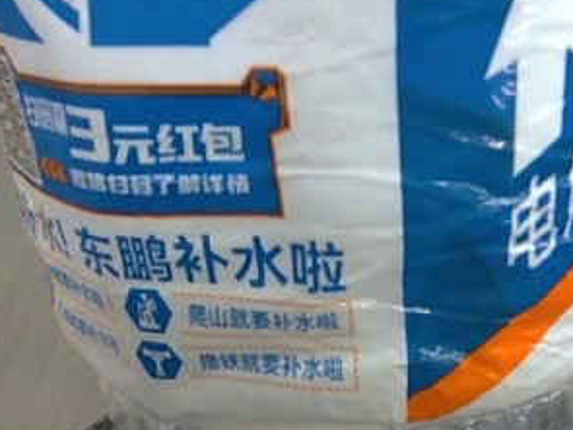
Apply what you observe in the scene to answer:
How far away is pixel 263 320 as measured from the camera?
7.0cm

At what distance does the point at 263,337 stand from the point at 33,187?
2.5 cm

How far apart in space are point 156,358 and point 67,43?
30 millimetres

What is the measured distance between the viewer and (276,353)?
71mm

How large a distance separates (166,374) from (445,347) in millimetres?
28

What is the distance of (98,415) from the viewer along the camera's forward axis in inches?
16.95

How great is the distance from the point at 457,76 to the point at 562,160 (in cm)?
1.2

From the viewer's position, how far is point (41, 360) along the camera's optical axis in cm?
43.9

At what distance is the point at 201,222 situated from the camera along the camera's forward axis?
0.066 metres

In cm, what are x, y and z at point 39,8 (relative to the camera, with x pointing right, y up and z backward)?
(-1.9, 1.6, -6.3)

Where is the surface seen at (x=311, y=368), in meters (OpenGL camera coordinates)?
(0.002, -0.015, -0.072)

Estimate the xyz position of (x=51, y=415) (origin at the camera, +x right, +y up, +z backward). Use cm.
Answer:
(-12.9, -11.1, -42.9)

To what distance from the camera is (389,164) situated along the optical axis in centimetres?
6.2

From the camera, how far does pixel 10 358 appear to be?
0.438 m

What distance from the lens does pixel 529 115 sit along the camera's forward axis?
0.061m

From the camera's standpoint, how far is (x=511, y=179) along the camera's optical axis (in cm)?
6.3
